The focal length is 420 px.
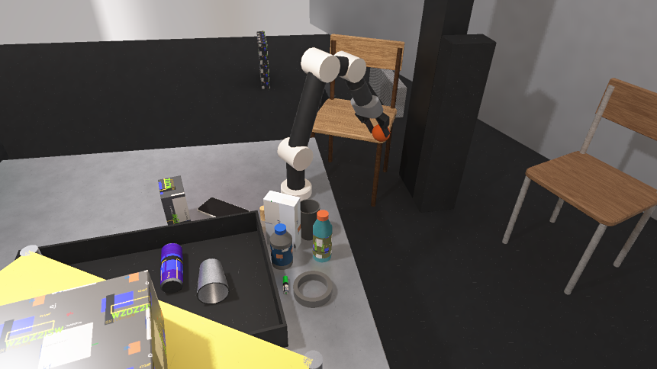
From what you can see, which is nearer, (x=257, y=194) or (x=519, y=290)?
(x=257, y=194)

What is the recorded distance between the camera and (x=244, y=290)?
1048 millimetres

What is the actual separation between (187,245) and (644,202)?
6.106ft

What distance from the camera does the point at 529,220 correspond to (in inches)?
93.78

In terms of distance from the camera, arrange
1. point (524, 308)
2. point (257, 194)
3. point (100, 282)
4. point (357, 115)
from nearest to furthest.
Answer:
point (100, 282) → point (257, 194) → point (357, 115) → point (524, 308)

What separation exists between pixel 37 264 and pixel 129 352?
220mm

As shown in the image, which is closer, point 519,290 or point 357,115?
point 357,115

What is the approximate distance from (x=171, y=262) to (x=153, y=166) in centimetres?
56.8

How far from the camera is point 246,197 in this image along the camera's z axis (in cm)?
136.2

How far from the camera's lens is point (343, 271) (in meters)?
1.11

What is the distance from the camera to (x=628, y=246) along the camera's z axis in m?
2.02

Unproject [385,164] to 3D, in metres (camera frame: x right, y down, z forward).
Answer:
(0.373, -0.133, 2.711)

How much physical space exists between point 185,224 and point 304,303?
0.40 m

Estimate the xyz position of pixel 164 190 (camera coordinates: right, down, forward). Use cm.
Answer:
(-44.9, 1.5, 113.5)

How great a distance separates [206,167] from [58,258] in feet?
1.81

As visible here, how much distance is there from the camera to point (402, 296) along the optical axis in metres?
1.92

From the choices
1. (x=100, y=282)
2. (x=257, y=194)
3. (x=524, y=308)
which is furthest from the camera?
(x=524, y=308)

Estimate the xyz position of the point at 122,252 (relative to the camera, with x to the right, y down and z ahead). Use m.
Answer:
(-0.561, 0.185, 1.130)

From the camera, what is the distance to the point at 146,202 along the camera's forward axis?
1.33 metres

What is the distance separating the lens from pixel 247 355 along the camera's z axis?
348 mm

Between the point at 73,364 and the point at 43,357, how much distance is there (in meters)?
0.02

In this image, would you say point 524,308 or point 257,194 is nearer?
point 257,194

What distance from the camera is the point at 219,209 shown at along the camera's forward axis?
1.29 metres
